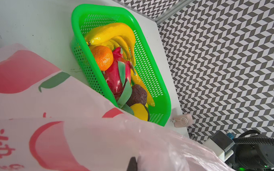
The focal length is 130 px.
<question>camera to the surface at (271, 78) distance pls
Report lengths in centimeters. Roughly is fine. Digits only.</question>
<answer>61</answer>
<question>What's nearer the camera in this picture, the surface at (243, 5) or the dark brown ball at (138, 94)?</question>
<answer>dark brown ball at (138, 94)</answer>
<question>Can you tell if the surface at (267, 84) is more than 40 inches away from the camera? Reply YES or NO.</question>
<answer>NO</answer>
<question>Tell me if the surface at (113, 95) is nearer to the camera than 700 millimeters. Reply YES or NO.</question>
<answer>YES</answer>
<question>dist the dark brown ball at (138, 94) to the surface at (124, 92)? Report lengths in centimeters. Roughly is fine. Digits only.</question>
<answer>6</answer>
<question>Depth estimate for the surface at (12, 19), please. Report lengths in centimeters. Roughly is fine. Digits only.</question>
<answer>28</answer>
